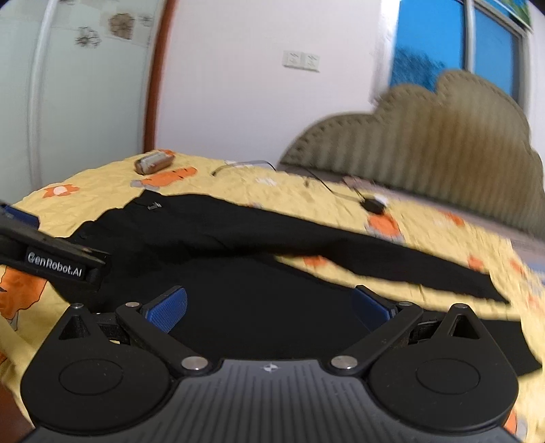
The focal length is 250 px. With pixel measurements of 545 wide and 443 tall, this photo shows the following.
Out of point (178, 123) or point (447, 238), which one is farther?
point (178, 123)

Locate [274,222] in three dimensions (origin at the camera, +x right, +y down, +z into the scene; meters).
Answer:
(0.007, -0.010, 0.465)

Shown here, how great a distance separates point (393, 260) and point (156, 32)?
1506 millimetres

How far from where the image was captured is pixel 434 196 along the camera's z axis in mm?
1150

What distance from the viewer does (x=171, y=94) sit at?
3.866ft

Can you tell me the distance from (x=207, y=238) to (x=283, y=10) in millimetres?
1252

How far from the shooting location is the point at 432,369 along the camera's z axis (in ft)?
0.152

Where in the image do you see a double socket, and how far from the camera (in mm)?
[301,60], 1037 mm

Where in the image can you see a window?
[456, 48]

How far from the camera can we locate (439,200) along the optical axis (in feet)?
3.774

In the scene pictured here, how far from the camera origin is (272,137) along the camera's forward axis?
1213 millimetres

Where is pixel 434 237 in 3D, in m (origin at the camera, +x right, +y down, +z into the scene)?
(0.433, 0.027, 0.573)

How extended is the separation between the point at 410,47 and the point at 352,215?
3.602 feet

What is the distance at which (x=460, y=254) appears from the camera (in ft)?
1.657

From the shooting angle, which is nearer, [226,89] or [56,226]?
[56,226]

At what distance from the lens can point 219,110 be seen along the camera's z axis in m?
1.191

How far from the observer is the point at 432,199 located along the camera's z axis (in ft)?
3.809

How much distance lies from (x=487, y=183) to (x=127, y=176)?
66.43 inches
